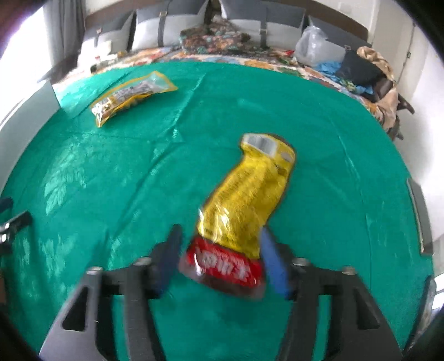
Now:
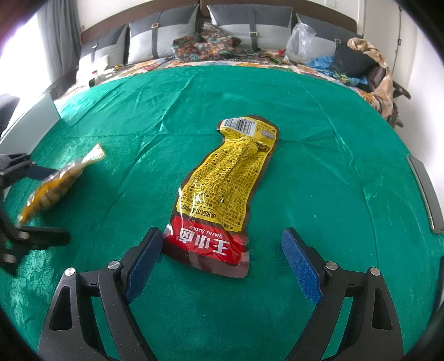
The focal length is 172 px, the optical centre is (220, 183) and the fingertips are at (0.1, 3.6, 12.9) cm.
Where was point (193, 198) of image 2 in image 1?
[217, 223]
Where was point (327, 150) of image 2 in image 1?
[337, 172]
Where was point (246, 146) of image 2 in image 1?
[268, 170]
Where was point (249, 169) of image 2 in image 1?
[270, 195]
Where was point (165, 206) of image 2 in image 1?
[186, 228]
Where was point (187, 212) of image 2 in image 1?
[210, 237]
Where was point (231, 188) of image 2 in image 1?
[253, 215]
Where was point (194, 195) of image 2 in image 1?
[217, 219]
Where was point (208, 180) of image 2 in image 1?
[232, 204]
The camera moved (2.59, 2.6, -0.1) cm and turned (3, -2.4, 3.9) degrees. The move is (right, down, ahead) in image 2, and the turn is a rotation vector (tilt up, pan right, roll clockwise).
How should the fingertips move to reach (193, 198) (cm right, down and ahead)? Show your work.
Same point in image 1: (217, 223)
Lens distortion: small
Without the rotation = (217, 223) rotated by (-3, 2.4, -3.9) degrees = (227, 233)
Disparity in y = 233 - 198 = 35 px
Pixels from centre = 233 - 183 = 50 px
Depth = (focal length * move down - pixels from centre * move ahead) / disparity = (172 * 2.6 - 50 * (-0.1)) / 35 = (447.2 - (-5)) / 35 = 452.2 / 35 = 12.9 cm
Right of the camera = (x - centre x) * depth / focal length = (193 - 220) * 12.9 / 172 = -2.0 cm
Down from the camera = (y - centre y) * depth / focal length = (198 - 183) * 12.9 / 172 = 1.1 cm
From the fingertips = (right, down, depth) - fingertips = (-2.0, 1.1, 12.9) - (0.1, 3.6, 12.9) = (-2.1, -2.5, 0.0) cm
Between the fingers? no
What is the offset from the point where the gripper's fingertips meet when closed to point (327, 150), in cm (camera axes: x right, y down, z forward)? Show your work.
Same point in image 1: (337, 172)
Lens distortion: too large to triangulate
Depth ≈ 17.5 cm
Right of the camera ≈ 12.8 cm
Down from the camera ≈ -4.0 cm
From the fingertips = (right, down, depth) - fingertips = (12.8, -4.0, 17.5) - (0.1, 3.6, 12.9) = (12.7, -7.6, 4.6) cm
Between the fingers? no
